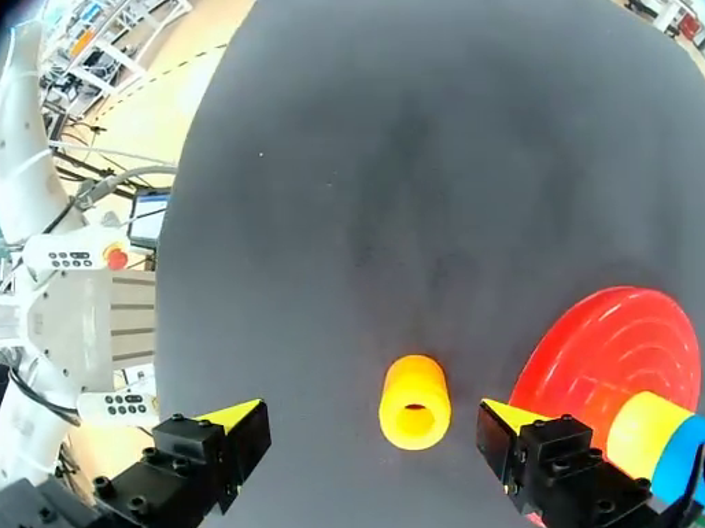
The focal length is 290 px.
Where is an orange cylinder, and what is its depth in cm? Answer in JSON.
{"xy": [416, 405], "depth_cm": 9.9}
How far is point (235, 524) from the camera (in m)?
0.17
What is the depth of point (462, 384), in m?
0.15
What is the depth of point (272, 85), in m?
0.16
